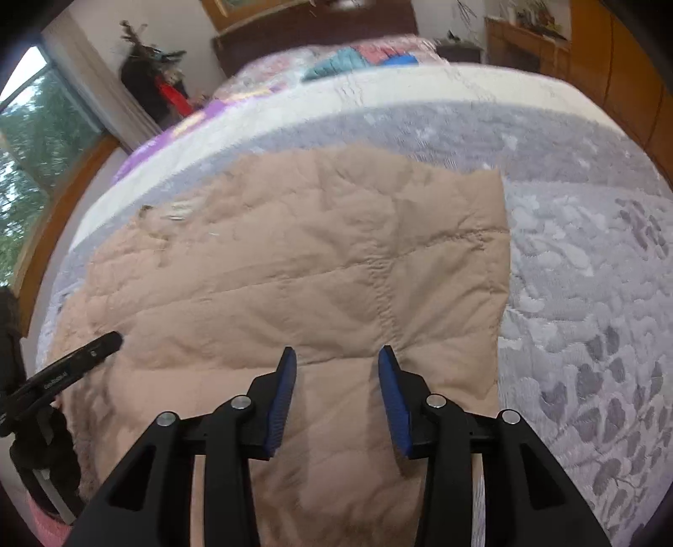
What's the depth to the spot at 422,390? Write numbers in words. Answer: Eight centimetres
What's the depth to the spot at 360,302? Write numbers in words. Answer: Thirteen centimetres
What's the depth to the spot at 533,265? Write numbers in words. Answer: Thirteen centimetres
